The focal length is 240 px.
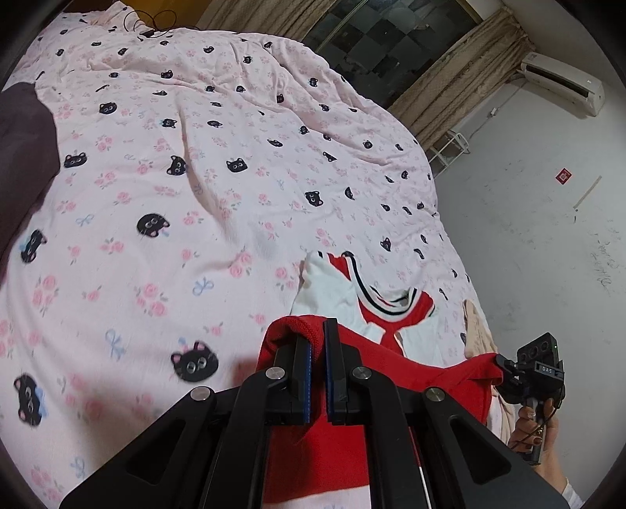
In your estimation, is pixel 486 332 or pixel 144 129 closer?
pixel 144 129

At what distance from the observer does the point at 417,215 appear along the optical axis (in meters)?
0.661

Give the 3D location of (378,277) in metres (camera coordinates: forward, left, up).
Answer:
(0.351, -0.098, -0.018)

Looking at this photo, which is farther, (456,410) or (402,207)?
(402,207)

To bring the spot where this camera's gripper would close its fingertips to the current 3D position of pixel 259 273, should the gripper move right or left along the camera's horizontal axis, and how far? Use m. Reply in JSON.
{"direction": "left", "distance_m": 0.049}

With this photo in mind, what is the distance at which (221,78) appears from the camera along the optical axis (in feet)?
1.510

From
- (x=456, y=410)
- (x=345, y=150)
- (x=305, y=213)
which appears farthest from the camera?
(x=345, y=150)

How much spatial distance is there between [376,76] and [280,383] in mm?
2184

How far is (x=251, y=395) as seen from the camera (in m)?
0.064

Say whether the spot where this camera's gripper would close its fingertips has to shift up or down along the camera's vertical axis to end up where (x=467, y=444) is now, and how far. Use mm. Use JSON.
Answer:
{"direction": "down", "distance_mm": 17}

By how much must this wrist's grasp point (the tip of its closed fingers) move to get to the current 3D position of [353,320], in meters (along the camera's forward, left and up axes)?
(0.091, -0.038, -0.018)

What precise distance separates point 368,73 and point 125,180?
2.051 metres

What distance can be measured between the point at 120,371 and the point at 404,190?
78.8cm

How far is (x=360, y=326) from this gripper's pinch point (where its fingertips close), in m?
0.107

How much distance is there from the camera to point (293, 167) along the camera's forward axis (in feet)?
1.275

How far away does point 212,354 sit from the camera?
14.8 cm

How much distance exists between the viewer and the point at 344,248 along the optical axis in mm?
331

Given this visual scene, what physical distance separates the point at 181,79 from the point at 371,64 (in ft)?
5.651

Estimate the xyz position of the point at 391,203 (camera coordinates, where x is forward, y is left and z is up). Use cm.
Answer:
(59.5, -20.5, 16.3)

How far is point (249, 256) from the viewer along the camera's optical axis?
21.8cm

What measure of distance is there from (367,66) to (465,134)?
106.5 cm

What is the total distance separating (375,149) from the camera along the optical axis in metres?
0.672

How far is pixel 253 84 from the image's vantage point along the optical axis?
0.511 meters

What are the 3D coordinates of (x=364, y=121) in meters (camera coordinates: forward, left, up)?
(0.661, -0.165, 0.461)

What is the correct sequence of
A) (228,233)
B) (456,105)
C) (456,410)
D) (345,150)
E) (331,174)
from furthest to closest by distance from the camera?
(456,105) > (345,150) > (331,174) > (228,233) > (456,410)

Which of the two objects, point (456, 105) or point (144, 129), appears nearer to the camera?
point (144, 129)

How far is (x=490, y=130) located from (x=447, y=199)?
0.817 m
